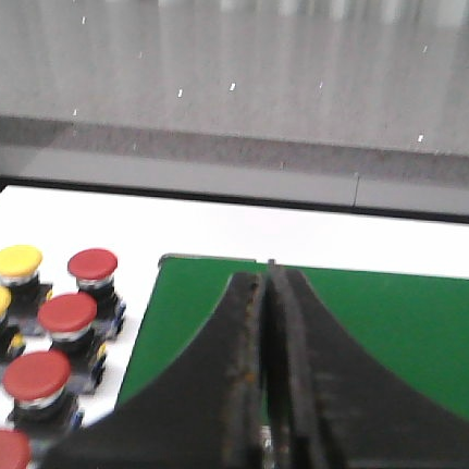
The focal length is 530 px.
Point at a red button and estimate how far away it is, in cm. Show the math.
Location: (64, 313)
Opposite edges: (38, 312), (96, 312)
Size in the image = 96 − 38 = 58 px
Physical size ≈ 3.9 cm
Distance from the camera = focal length × physical size / size in the image = 530 × 3.9 / 58 = 35.6 cm
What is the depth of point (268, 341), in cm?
12.0
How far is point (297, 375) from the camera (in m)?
0.080
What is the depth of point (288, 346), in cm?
9.2
